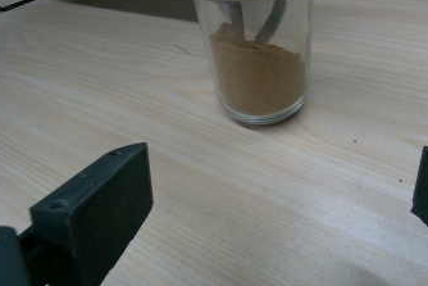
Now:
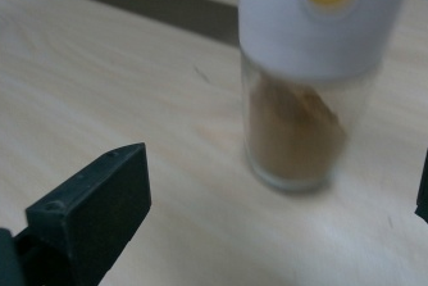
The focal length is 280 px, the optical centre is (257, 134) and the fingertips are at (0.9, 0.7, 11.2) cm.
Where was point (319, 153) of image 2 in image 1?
[281, 82]
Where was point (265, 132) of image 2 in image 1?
[229, 68]
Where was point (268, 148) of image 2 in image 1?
[234, 84]
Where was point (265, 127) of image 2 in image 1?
[228, 63]
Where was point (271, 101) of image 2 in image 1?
[227, 34]
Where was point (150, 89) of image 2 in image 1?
[137, 66]
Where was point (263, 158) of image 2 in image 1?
[232, 97]
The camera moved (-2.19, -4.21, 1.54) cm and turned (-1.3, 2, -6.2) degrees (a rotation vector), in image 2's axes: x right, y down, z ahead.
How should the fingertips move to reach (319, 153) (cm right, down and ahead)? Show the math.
Same point in image 1: (281, 82)
Lens distortion: small
Without the rotation = (281, 82) rotated by (1.3, -2, 6.2) degrees = (277, 78)
Disparity in y = 78 - 153 = -75 px
Pixels from centre = 78 - 134 = -56 px
Depth = (focal length * move down - pixels from centre * move ahead) / disparity = (280 * (-4.21) - (-56) * 1.54) / (-75) = (-1178.8 - (-86.24)) / (-75) = -1092.56 / (-75) = 14.6 cm
Right of the camera = (x - centre x) * depth / focal length = (319 - 257) * 14.6 / 280 = 3.2 cm
Down from the camera = (y - centre y) * depth / focal length = (153 - 134) * 14.6 / 280 = 1.0 cm
Offset = (right, down, depth) - fingertips = (3.2, 1.0, 14.6) - (0.9, 0.7, 11.2) = (2.3, 0.3, 3.4) cm
Would closing now pinch that exact spot? no
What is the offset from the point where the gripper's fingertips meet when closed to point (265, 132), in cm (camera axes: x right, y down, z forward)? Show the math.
Same point in image 1: (229, 68)
Lens distortion: small
Without the rotation = (229, 68) rotated by (1.3, -2, 6.2) degrees = (227, 58)
Disparity in y = 58 - 132 = -74 px
Pixels from centre = 58 - 134 = -76 px
Depth = (focal length * move down - pixels from centre * move ahead) / disparity = (280 * (-4.21) - (-76) * 1.54) / (-74) = (-1178.8 - (-117.04)) / (-74) = -1061.76 / (-74) = 14.3 cm
Right of the camera = (x - centre x) * depth / focal length = (265 - 257) * 14.3 / 280 = 0.4 cm
Down from the camera = (y - centre y) * depth / focal length = (132 - 134) * 14.3 / 280 = -0.1 cm
Offset = (right, down, depth) - fingertips = (0.4, -0.1, 14.3) - (0.9, 0.7, 11.2) = (-0.5, -0.8, 3.1) cm
Would closing now pinch that exact spot? no
